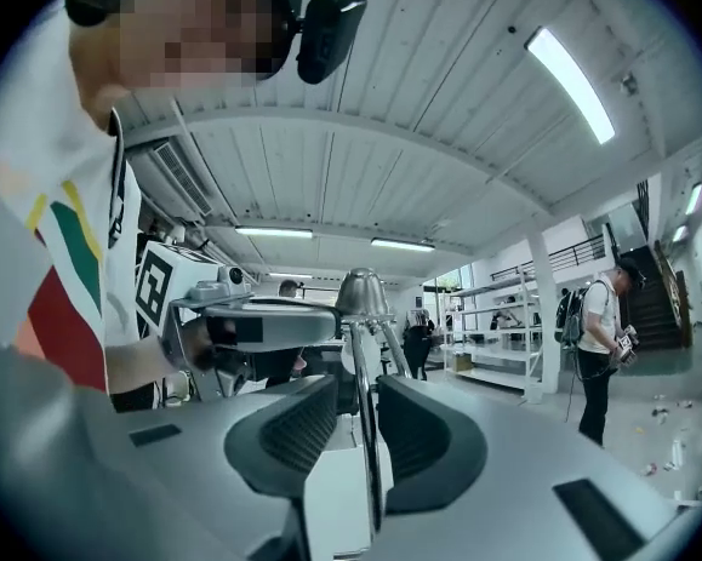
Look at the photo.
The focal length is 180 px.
In this image, the depth of point [416, 286] is roughly 15 feet.
In this image, the depth of point [279, 213] is roughly 10 feet.
In this image, the depth of point [509, 256] is roughly 11 feet.
In this image, the depth of point [481, 188] is roughly 7 feet.
In this image, the depth of point [266, 152] is roughly 6 feet.
